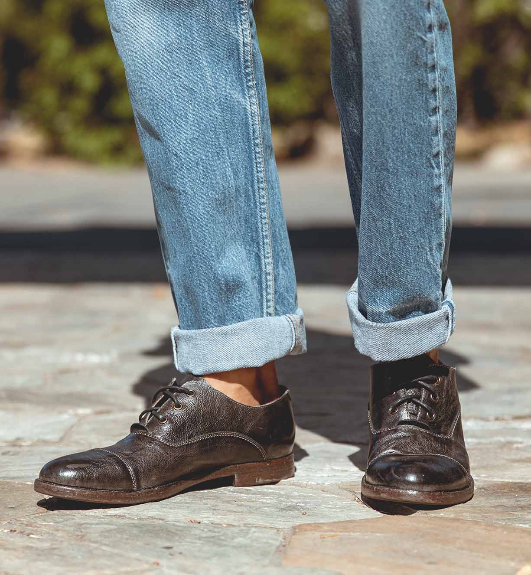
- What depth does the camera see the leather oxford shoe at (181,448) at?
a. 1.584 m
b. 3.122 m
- a.
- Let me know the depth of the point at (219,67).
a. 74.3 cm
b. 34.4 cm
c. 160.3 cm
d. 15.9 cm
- c.
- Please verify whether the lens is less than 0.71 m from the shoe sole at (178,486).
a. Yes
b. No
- b.
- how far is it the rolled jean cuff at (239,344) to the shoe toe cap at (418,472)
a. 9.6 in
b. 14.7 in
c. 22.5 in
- a.
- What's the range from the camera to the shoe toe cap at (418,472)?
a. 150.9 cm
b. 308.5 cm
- a.
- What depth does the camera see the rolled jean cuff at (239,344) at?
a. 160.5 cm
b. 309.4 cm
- a.
